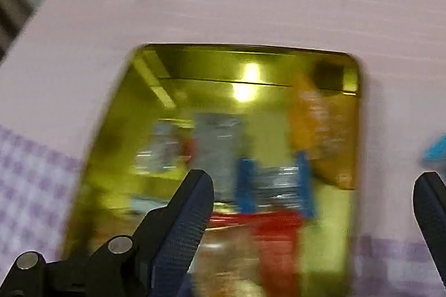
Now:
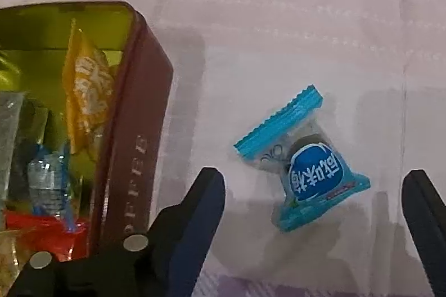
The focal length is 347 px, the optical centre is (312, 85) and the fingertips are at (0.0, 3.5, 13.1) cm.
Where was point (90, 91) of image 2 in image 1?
[322, 116]
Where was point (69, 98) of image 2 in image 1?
[300, 120]
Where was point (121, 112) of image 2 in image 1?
[358, 132]
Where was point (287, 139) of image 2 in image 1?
out of view
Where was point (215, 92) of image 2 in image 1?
[397, 120]
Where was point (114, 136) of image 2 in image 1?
[357, 149]
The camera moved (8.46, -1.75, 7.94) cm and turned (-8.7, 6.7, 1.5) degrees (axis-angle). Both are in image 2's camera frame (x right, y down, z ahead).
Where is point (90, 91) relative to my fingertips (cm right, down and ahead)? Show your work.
Same point in image 1: (322, 116)
Lens distortion: too large to triangulate
Depth ≈ 13.5 cm
Right of the camera ≈ -10.2 cm
Down from the camera ≈ 0.3 cm
Offset = (right, down, depth) - fingertips = (-10.2, 0.3, 13.5) - (0.0, 3.5, 13.1) = (-10.2, -3.2, 0.4) cm
Between the fingers? no
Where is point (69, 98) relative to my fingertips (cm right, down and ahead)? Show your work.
Same point in image 1: (300, 120)
Lens distortion: too large to triangulate
Depth ≈ 13.2 cm
Right of the camera ≈ -11.3 cm
Down from the camera ≈ 0.6 cm
Offset = (right, down, depth) - fingertips = (-11.3, 0.6, 13.2) - (0.0, 3.5, 13.1) = (-11.3, -2.9, 0.1) cm
Between the fingers? no
